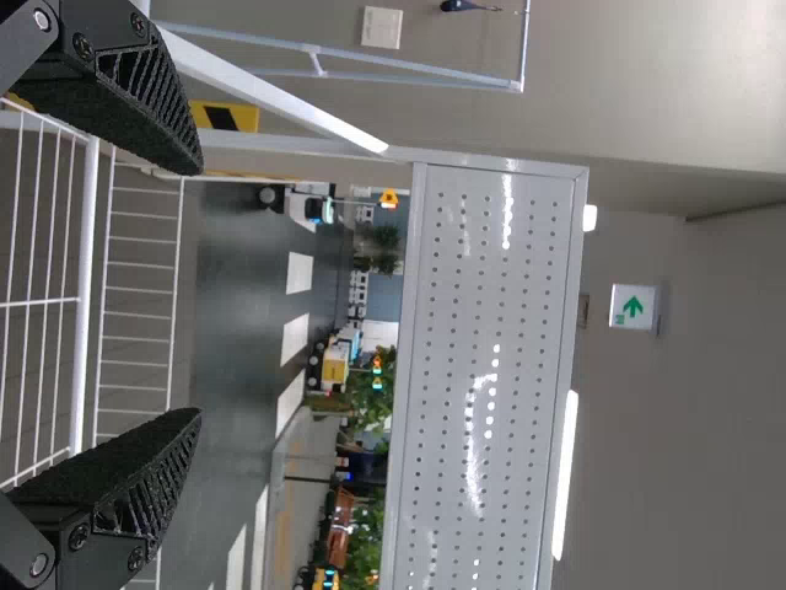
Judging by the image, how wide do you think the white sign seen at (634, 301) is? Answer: 23.3 centimetres
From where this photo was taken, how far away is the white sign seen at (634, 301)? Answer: 248.9 centimetres
